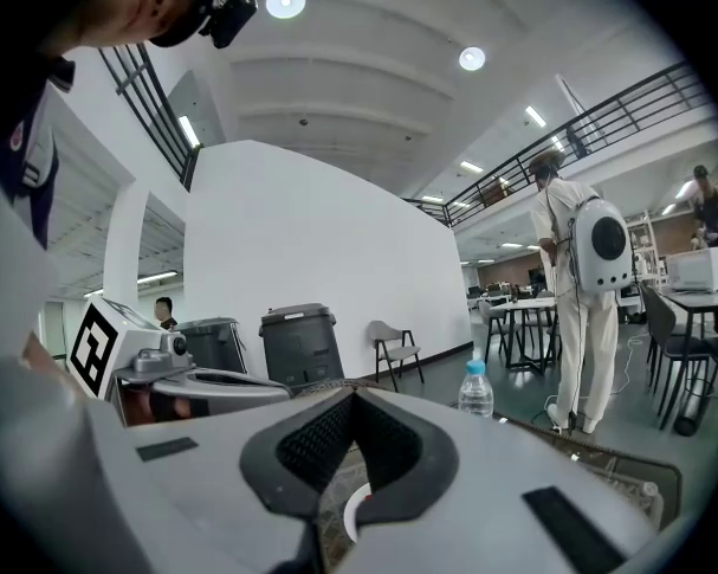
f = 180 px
**Tell me whether the surface at (428, 229) is closer to the camera than the surface at (380, 173).**
Yes.

**How far is the surface at (349, 346) from where the picture was taken in metres?**
It's 1.89 m away.

**How far apart are the surface at (376, 316) and the surface at (428, 229) in real space, point to point in metres?**
About 1.59 m apart.

**how far away is the surface at (219, 262) from the camera in this shot
In metres, please.**
I'd say 1.59 m.

**How far apart are the surface at (264, 249) and the surface at (219, 262) in real space, point to point in metres?**
They're about 0.50 m apart.

